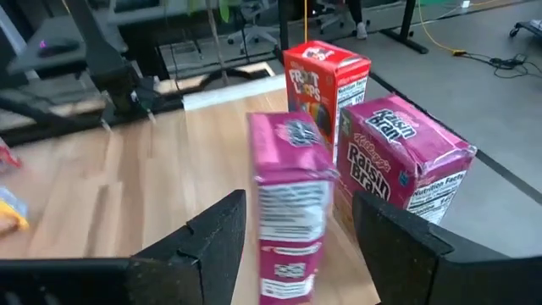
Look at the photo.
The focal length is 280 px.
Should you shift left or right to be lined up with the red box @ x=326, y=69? Right!
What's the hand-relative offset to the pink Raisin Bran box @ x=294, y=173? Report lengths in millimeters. Looks like 2 mm left, 2 mm up and 20 mm forward.
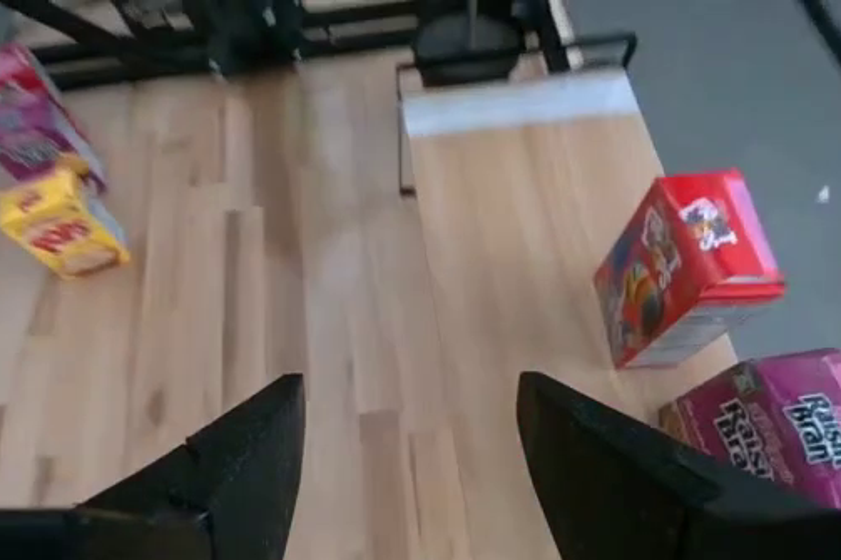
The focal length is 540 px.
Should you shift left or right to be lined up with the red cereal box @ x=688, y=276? Right!
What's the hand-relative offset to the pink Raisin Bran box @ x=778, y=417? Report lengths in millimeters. Looks like 168 mm right, 73 mm down and 105 mm forward.
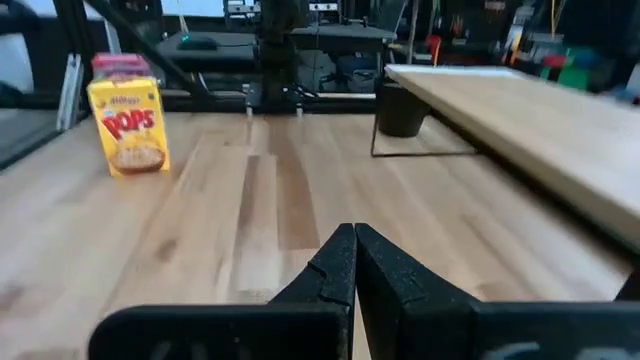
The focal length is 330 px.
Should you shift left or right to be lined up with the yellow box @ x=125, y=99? Left!
